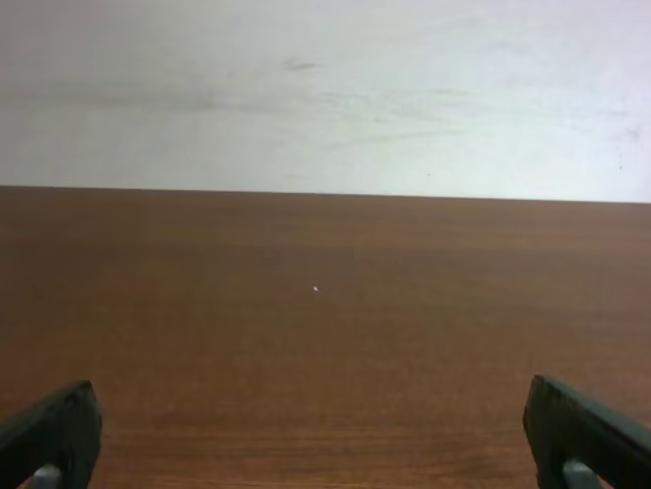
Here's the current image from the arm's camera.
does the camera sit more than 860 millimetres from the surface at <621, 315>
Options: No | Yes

No

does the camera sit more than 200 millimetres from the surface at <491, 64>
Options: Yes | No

Yes

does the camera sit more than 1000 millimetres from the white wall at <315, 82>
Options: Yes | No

No

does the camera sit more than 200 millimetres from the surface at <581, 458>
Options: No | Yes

No

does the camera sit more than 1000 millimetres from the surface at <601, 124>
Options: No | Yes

No

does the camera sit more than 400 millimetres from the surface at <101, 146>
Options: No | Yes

Yes

